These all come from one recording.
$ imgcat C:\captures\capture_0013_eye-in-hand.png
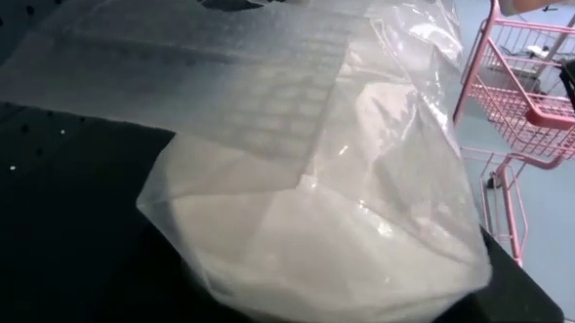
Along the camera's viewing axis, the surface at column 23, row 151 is 0.26 meters out.
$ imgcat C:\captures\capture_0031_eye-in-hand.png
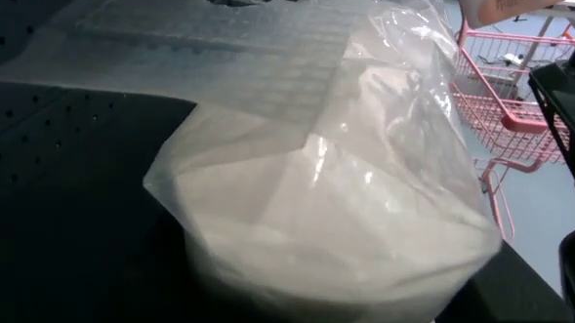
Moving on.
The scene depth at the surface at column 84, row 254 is 0.25 meters.
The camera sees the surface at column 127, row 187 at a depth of 0.30 meters.
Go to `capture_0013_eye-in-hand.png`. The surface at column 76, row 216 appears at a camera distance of 0.26 meters.
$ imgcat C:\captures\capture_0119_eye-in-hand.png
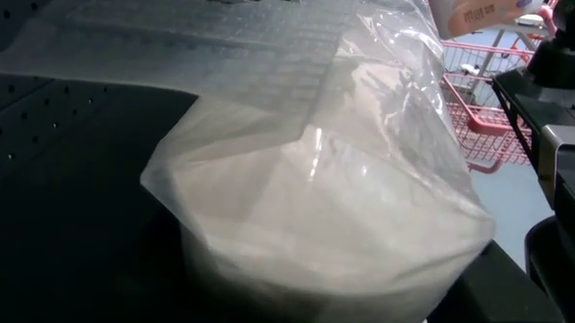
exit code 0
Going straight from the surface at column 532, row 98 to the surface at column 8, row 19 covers 0.64 meters.
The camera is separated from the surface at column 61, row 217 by 0.25 meters.
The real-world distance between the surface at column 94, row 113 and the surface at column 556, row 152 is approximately 0.54 meters.
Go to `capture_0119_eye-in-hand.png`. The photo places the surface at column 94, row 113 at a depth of 0.35 meters.
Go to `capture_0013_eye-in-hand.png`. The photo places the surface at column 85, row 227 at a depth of 0.25 meters.
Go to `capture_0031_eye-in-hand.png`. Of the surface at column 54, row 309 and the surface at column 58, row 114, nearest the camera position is the surface at column 54, row 309.
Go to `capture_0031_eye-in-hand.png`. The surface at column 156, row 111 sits 0.37 meters from the camera.
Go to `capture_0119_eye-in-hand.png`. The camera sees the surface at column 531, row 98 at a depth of 0.49 meters.
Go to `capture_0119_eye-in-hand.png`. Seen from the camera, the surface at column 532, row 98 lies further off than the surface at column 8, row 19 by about 0.22 meters.
